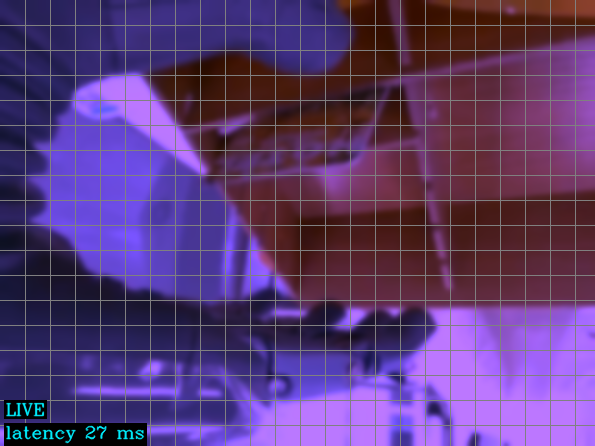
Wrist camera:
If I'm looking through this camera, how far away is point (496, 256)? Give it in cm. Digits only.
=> 21.9
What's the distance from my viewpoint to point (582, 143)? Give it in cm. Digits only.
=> 19.1
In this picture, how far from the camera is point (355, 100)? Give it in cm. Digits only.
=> 14.3
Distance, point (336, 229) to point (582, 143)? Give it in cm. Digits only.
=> 14.4
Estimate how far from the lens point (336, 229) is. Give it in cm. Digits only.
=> 26.6
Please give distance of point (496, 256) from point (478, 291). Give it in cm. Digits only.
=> 2.3
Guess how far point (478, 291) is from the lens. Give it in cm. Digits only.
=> 21.6
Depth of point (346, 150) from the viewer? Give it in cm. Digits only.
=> 11.3
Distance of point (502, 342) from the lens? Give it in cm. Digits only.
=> 63.7
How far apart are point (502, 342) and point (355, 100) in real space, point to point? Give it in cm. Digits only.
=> 63.1
